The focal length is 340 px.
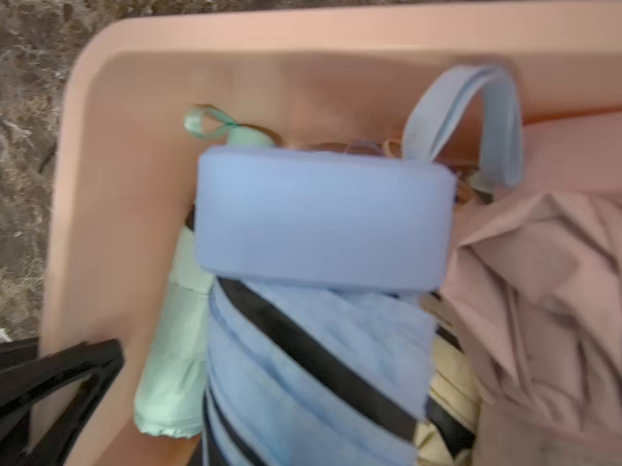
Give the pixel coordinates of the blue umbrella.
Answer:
(319, 221)

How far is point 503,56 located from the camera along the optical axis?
9.4 centimetres

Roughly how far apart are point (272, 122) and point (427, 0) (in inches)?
5.58

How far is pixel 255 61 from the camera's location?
11.6 centimetres

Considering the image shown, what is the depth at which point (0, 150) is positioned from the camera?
0.339m

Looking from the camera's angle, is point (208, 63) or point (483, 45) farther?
point (208, 63)

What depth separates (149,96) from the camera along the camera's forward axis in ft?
0.471

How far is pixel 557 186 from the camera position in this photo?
0.351 ft

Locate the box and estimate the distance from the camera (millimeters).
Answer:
(106, 201), 139 millimeters

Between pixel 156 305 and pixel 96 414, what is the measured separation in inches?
2.22

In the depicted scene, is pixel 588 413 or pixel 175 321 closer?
pixel 588 413

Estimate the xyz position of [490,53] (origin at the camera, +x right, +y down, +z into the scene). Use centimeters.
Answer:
(4.5, -4.3, 9.4)

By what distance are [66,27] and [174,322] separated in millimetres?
325

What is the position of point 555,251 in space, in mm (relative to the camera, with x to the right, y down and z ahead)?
(64, 5, 97)

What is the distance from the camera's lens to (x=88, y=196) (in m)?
0.130

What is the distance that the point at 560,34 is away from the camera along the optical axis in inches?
3.49

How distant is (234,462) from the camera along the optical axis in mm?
59

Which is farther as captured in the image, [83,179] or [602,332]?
[83,179]

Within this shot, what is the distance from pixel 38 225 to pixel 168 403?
0.284 metres
